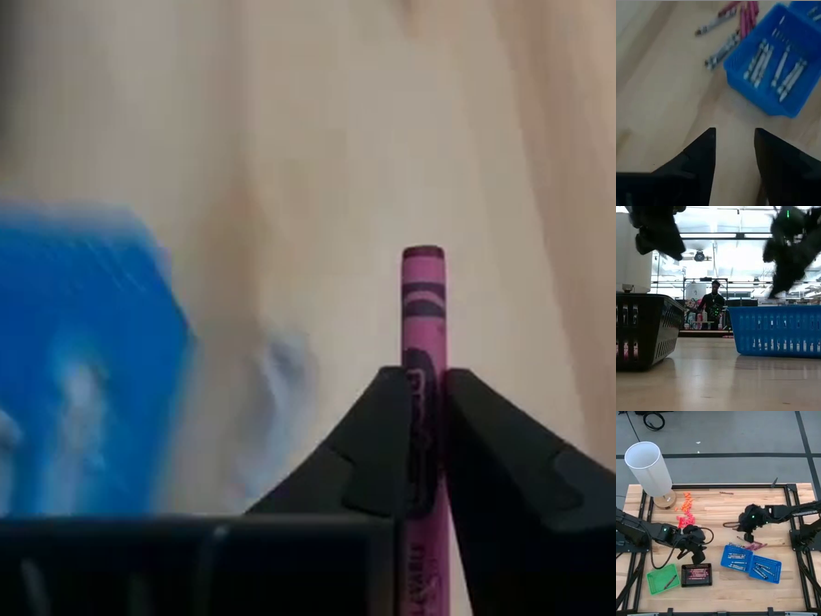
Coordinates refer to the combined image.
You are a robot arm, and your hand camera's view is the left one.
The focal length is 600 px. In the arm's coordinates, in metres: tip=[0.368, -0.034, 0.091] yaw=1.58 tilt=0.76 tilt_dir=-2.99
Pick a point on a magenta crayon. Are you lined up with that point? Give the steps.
Magenta crayon: at (421, 321)
Where the gripper would land if lowered vertically: (445, 457)
Gap right in the image ≈ -0.001 m
Gap up in the image ≈ 0.009 m
Image right, in the arm's axes = (cos(yaw), sin(yaw)) = (cos(1.58), sin(1.58)) = (-0.009, 1.000)
Image up, in the arm's axes = (-sin(yaw), cos(yaw)) = (-1.000, -0.009)
Move = gap right × image right + gap up × image up = -0.001 × (-0.009, 1.000) + 0.009 × (-1.000, -0.009) = (-0.009, -0.001) m
Target = tip + move = (0.368, -0.034) + (-0.009, -0.001) = (0.359, -0.035) m
Length of the move = √((-0.009)² + (-0.001)²) = 0.009 m
Lined up (within 0.02 m)? 0.009 < 0.02, so yes
